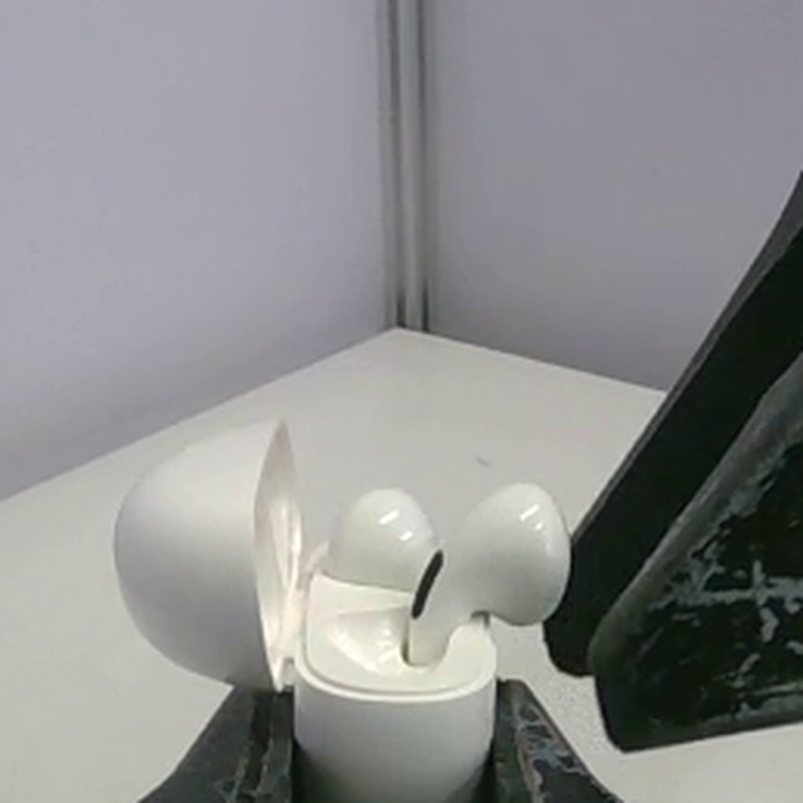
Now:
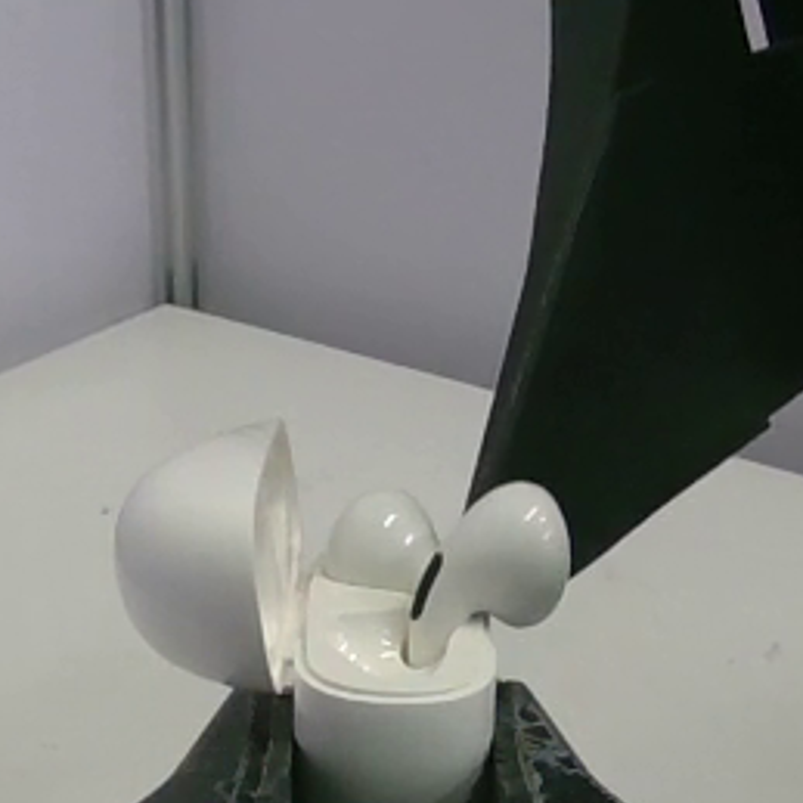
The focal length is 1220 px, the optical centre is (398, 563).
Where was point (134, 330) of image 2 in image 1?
[359, 356]
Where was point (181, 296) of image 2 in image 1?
[411, 319]
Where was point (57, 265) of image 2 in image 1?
[294, 292]
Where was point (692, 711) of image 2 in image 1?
out of view
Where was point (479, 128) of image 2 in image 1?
[711, 141]
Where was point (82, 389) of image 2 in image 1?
[316, 409]
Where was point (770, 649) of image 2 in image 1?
out of view
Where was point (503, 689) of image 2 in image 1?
on the gripper
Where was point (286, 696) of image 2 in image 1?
on the gripper
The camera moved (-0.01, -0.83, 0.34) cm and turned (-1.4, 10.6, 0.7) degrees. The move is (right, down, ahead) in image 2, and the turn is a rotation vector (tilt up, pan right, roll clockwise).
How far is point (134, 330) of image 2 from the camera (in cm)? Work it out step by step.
Same point in image 1: (359, 356)
Lens distortion: small
Without the rotation = (359, 356) rotated by (1.4, -10.6, -0.7) degrees = (126, 322)
Shift in x = 126 − 134 = -8 px, too small to triangulate
Depth by eye ≈ 90.3 cm
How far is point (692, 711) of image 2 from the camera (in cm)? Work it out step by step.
Same point in image 1: out of view, so can't triangulate
Depth by eye ≈ 54.2 cm
